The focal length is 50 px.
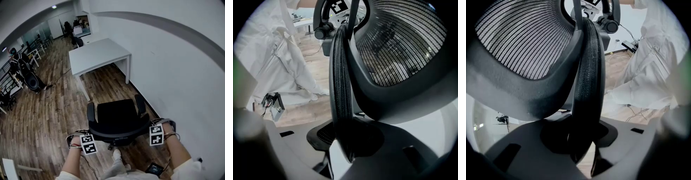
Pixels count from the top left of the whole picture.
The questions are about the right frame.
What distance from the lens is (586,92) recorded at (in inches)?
2.83

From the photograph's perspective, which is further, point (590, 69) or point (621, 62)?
point (621, 62)

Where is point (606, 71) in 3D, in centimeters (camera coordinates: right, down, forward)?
(58.1, -38.2, 98.7)

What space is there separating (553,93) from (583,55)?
0.263ft

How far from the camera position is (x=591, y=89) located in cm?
7.1

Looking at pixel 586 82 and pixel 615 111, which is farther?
pixel 615 111

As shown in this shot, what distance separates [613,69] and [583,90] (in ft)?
4.02

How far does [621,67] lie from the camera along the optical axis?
92.1 cm

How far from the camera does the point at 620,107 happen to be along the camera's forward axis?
749 millimetres

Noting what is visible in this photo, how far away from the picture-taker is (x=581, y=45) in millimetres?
83

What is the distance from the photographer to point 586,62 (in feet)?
0.24

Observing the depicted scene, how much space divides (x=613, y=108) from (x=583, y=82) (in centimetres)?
96.5

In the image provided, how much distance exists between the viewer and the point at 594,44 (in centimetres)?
6.9

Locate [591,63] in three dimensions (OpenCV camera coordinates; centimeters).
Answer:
(1.9, -3.8, 7.1)

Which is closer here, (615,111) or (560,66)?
(560,66)

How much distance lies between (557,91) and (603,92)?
73 mm

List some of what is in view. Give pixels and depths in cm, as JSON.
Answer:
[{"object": "backrest", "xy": [586, 70], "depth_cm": 7.3}]

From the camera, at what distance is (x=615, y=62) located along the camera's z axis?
0.98 meters
